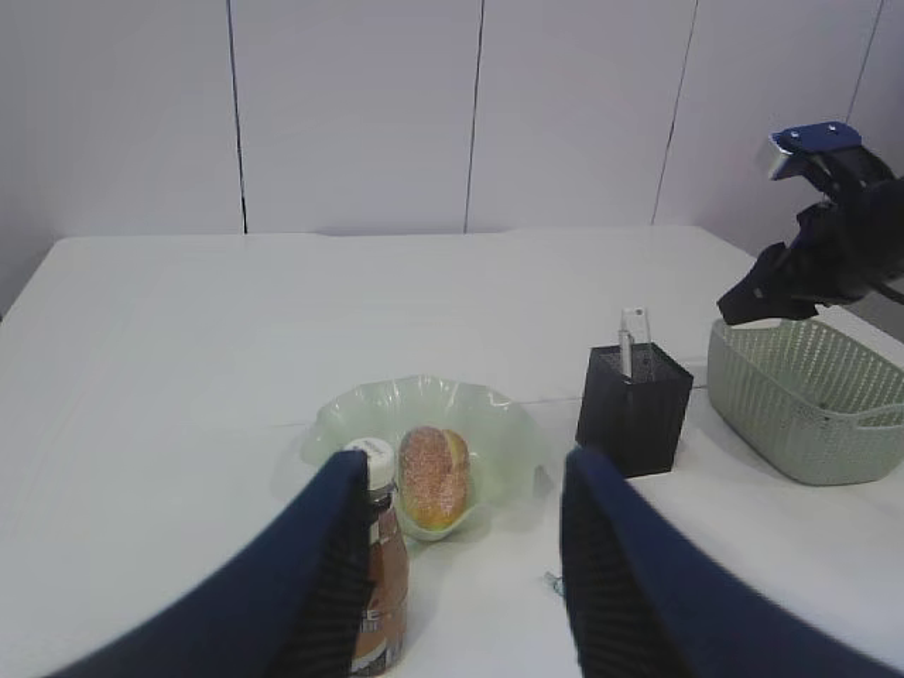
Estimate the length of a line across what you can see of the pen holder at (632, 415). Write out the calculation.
Real size: about 9.4 cm
Opposite edges: (584, 399), (683, 418)
Size in the image = sqrt((683 - 584)^2 + (418 - 399)^2) = 101 px
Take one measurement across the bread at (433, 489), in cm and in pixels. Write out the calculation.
Real size: about 8.7 cm
Opposite edges: (433, 428), (433, 528)
Size in the image = 528 - 428 = 100 px
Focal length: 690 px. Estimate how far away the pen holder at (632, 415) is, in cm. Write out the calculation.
Distance from the camera = focal length * real size / size in the image = 690 * 9.4 / 101 = 64.2 cm
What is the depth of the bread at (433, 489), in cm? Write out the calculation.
Distance from the camera = focal length * real size / size in the image = 690 * 8.7 / 100 = 60.0 cm
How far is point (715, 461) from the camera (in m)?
0.711
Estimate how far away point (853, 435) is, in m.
0.643
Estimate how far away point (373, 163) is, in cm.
122.5
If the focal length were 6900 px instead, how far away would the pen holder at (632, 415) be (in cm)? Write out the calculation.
Distance from the camera = focal length * real size / size in the image = 6900 * 9.4 / 101 = 642.2 cm
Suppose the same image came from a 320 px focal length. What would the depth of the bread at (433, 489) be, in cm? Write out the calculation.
Distance from the camera = focal length * real size / size in the image = 320 * 8.7 / 100 = 27.8 cm
